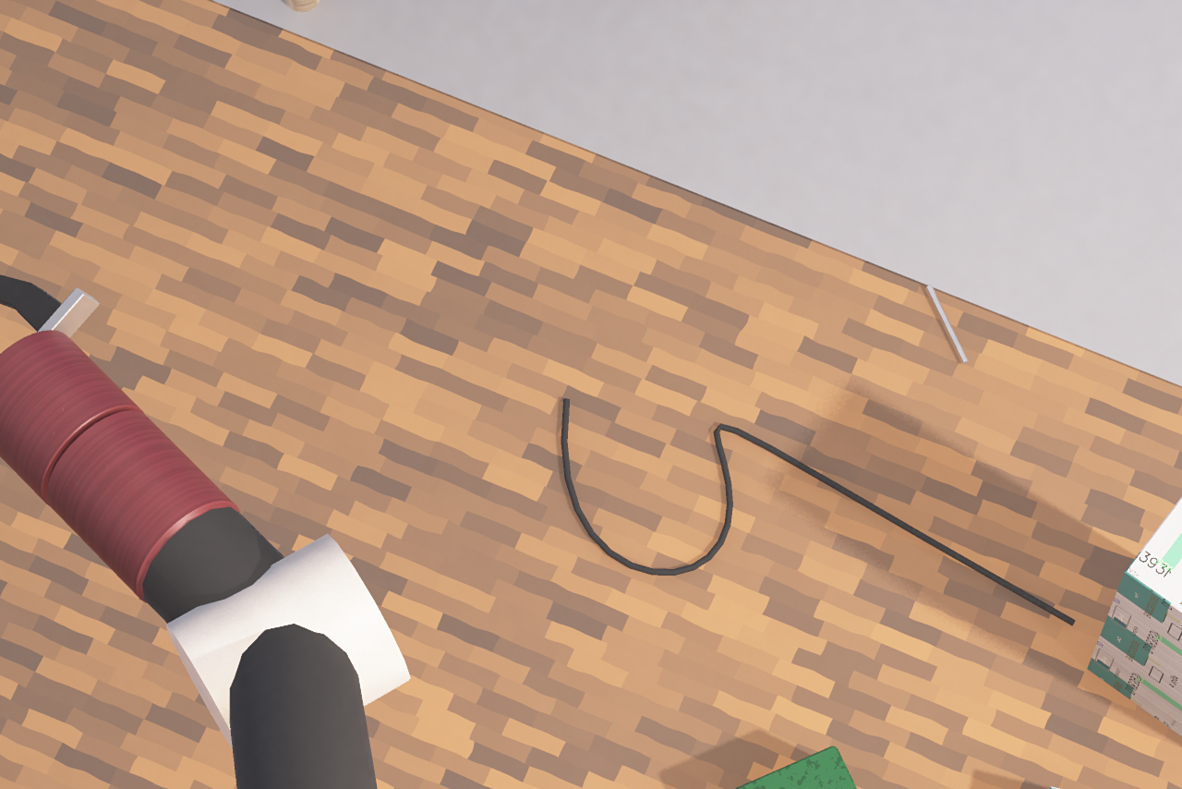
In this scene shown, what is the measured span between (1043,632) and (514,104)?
1.07m

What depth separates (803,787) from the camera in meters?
2.07

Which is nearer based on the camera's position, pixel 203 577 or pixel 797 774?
pixel 203 577

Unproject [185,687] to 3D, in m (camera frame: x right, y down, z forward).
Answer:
(-0.216, 0.156, 2.128)

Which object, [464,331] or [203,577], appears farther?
[464,331]

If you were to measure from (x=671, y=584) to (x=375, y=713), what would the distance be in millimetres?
174

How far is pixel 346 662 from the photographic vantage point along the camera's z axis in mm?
1803

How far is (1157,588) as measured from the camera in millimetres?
1966

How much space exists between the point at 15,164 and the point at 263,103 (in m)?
0.14

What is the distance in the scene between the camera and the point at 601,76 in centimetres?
310.4

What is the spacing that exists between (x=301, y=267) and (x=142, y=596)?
384 millimetres

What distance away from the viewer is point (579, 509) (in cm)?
215.8

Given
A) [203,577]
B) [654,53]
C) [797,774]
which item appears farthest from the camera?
[654,53]

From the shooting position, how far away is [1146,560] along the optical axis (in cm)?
197.1

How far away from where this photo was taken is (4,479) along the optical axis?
217.0cm

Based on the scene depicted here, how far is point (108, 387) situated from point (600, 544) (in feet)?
1.16

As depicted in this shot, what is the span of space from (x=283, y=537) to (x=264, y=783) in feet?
1.51

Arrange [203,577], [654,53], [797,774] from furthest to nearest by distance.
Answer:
1. [654,53]
2. [797,774]
3. [203,577]

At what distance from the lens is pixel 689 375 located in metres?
2.19

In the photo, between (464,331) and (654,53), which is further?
(654,53)

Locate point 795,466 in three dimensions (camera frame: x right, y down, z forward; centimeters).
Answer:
(11.1, 3.9, 216.7)

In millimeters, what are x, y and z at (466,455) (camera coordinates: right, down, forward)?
(-68, 33, 2173)

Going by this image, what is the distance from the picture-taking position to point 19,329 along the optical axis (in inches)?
86.63
